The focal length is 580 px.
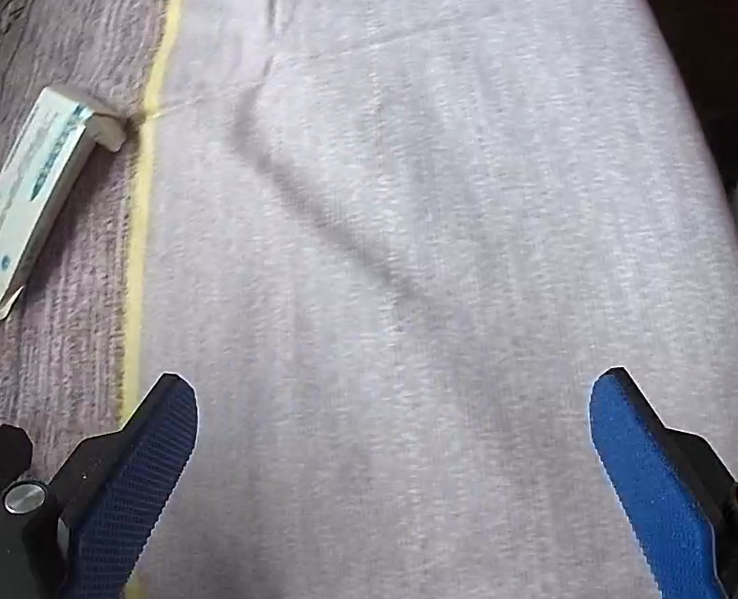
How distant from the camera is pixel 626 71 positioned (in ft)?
0.700

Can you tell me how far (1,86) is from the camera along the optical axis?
0.364m

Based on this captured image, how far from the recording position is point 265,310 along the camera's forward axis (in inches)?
9.32

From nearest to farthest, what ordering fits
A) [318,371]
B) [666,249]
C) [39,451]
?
[666,249]
[318,371]
[39,451]

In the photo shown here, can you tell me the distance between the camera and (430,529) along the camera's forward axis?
19.3 centimetres

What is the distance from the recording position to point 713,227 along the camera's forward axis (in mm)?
189

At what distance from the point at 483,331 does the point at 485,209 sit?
4.8 centimetres

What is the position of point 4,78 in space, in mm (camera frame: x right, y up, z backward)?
(-292, 164, -366)

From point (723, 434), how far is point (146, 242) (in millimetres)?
261

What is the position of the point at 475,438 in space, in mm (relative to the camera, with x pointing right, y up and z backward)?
(37, -49, -197)

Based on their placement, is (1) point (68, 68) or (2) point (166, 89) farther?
(1) point (68, 68)

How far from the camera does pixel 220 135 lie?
0.881ft

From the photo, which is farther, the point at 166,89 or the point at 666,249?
the point at 166,89

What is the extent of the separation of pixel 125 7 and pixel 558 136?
0.305 m

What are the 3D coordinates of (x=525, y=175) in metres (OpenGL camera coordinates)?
(0.062, 0.048, -0.218)

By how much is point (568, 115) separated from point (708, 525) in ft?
0.616

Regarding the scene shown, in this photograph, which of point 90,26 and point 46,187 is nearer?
point 46,187

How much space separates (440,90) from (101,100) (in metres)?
0.204

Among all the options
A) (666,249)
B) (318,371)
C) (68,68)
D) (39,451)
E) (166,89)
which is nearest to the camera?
(666,249)

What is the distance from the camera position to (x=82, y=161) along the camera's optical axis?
0.934 feet

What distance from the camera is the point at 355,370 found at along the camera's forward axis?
0.218 m

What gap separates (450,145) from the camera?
23.2cm

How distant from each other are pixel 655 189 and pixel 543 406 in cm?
9.3
